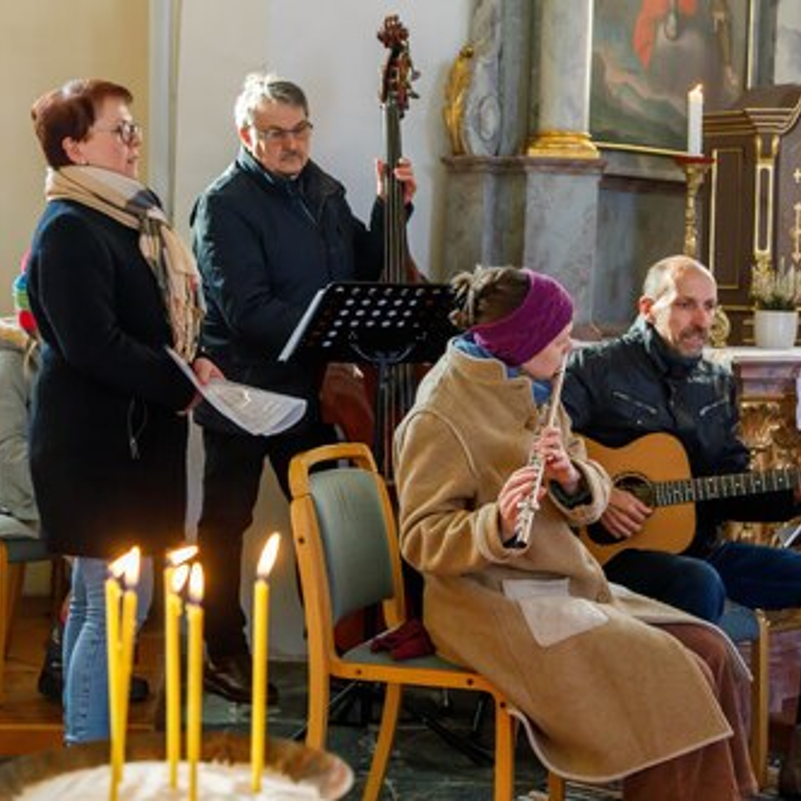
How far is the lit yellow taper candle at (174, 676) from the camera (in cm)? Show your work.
Opposite edges: (177, 565), (177, 784)
Real span ≈ 20.2 cm
Span in pixels = 784 − 565 = 219 px
Focal length ≈ 1900 px
Distance from the camera = focal length × real span ÷ span in pixels = 1900 × 20.2 ÷ 219 = 175.3 cm
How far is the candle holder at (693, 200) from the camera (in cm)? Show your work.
Opposite edges: (693, 155), (697, 258)
Real span ≈ 32.9 cm
Span in pixels = √((697 − 693)² + (258 − 155)²) = 103 px
Distance from the camera = focal length × real span ÷ span in pixels = 1900 × 32.9 ÷ 103 = 606.9 cm
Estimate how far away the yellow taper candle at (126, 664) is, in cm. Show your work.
Opposite edges: (131, 550), (114, 762)
Real span ≈ 18.1 cm
Span in pixels = √((131 − 114)² + (762 − 550)²) = 213 px
Distance from the camera = focal length × real span ÷ span in pixels = 1900 × 18.1 ÷ 213 = 161.5 cm
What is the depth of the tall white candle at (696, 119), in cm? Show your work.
Opposite edges: (695, 84), (695, 156)
Real span ≈ 22.7 cm
Span in pixels = 156 − 84 = 72 px
Distance from the camera = focal length × real span ÷ span in pixels = 1900 × 22.7 ÷ 72 = 599.0 cm
